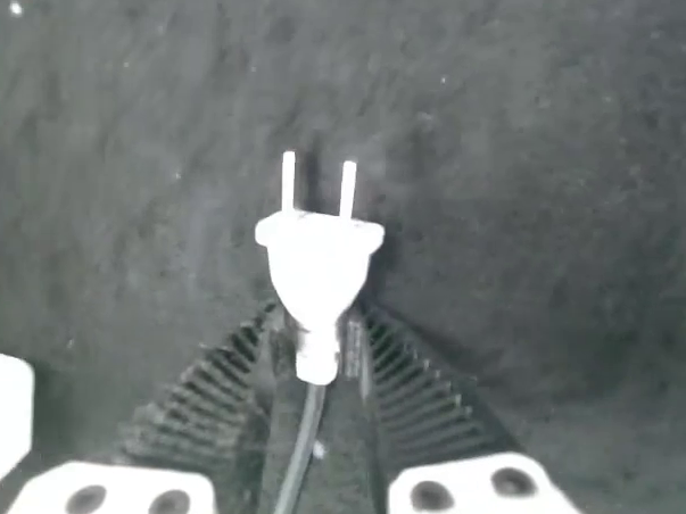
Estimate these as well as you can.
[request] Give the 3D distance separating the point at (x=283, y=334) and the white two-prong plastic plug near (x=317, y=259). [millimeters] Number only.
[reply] 23
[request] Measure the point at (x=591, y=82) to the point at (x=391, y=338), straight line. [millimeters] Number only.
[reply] 62
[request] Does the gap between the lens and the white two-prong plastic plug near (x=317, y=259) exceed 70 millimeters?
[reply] Yes
